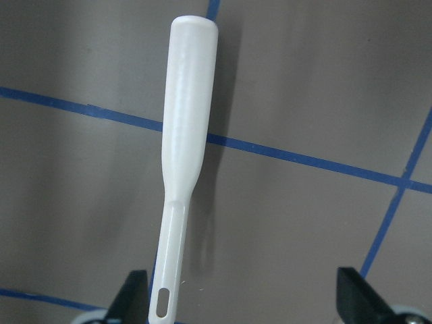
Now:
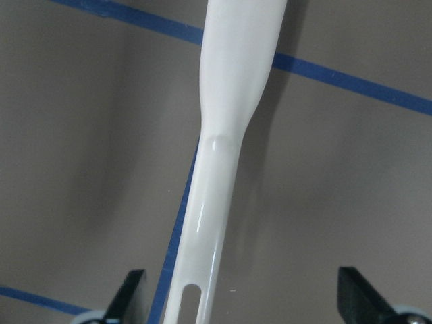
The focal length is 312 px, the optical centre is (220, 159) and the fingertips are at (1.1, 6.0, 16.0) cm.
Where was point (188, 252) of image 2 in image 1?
[160, 270]
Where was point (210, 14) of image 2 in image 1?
[165, 124]
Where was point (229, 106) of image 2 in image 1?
[179, 182]
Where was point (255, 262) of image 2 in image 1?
[215, 269]
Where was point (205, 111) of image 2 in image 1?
[166, 185]
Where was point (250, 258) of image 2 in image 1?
[211, 266]
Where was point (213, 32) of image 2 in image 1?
[167, 136]
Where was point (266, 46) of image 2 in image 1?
[200, 143]
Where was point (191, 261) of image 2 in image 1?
[162, 274]
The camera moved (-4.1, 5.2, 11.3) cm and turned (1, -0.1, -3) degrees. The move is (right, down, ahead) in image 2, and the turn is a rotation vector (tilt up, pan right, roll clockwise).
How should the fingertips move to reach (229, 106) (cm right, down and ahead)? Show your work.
Same point in image 1: (179, 182)
Lens distortion: small
Without the rotation = (179, 182) rotated by (-1, 0.1, 3) degrees = (178, 185)
Disparity in y = 185 - 106 = 79 px
Pixels from centre = 185 - 159 = 26 px
Depth = (focal length * move down - pixels from centre * move ahead) / disparity = (312 * 5.2 - 26 * 11.3) / 79 = (1622.4 - 293.8) / 79 = 1328.6 / 79 = 16.8 cm
Right of the camera = (x - centre x) * depth / focal length = (229 - 220) * 16.8 / 312 = 0.5 cm
Down from the camera = (y - centre y) * depth / focal length = (106 - 159) * 16.8 / 312 = -2.9 cm
From the fingertips = (right, down, depth) - fingertips = (0.5, -2.9, 16.8) - (1.1, 6.0, 16.0) = (-0.6, -8.9, 0.8) cm
Would closing now pinch that exact spot? no
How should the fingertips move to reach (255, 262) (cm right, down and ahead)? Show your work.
Same point in image 1: (215, 269)
Lens distortion: small
Without the rotation = (215, 269) rotated by (-1, 0.1, 3) degrees = (210, 275)
Disparity in x = 210 - 255 = -45 px
Pixels from centre = 210 - 220 = -10 px
Depth = (focal length * move right - pixels from centre * move ahead) / disparity = (312 * (-4.1) - (-10) * 11.3) / (-45) = (-1279.2 - (-113)) / (-45) = -1166.2 / (-45) = 25.9 cm
Right of the camera = (x - centre x) * depth / focal length = (255 - 220) * 25.9 / 312 = 2.9 cm
Down from the camera = (y - centre y) * depth / focal length = (262 - 159) * 25.9 / 312 = 8.6 cm
From the fingertips = (right, down, depth) - fingertips = (2.9, 8.6, 25.9) - (1.1, 6.0, 16.0) = (1.8, 2.6, 9.9) cm
Would closing now pinch that exact spot? no
